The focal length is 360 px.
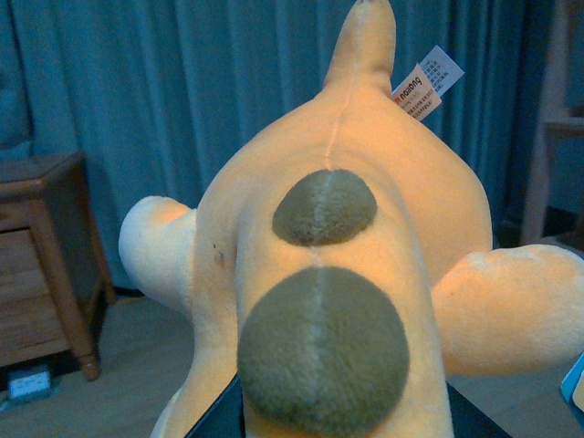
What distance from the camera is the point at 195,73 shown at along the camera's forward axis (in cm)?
102.9

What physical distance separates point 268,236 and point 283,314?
0.017 m

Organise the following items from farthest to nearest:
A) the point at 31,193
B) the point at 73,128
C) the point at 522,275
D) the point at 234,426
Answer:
the point at 73,128 → the point at 31,193 → the point at 522,275 → the point at 234,426

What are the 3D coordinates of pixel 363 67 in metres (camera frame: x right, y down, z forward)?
(0.033, -0.072, 0.168)

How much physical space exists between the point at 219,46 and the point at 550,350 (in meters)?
1.104

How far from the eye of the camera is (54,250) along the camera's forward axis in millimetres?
757

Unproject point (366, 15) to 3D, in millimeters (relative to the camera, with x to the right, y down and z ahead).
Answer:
(34, -96, 166)

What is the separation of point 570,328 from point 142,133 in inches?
43.67

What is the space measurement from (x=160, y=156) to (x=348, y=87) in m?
1.013

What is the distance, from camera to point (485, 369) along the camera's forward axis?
0.108 metres

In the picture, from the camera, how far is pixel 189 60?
1012 mm

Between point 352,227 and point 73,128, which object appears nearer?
point 352,227

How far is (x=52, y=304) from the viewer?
794mm

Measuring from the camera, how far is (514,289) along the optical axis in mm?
107

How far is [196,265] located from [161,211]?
46 millimetres

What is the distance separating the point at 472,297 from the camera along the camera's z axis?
4.31 inches

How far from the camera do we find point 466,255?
11.9cm

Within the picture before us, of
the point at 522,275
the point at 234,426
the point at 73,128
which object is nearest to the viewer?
the point at 234,426

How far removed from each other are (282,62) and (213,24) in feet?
0.715

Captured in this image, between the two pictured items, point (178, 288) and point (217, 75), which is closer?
point (178, 288)

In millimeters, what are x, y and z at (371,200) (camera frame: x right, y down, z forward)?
(16, -4, 71)

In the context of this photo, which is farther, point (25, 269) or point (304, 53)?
point (304, 53)

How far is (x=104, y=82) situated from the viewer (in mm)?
979
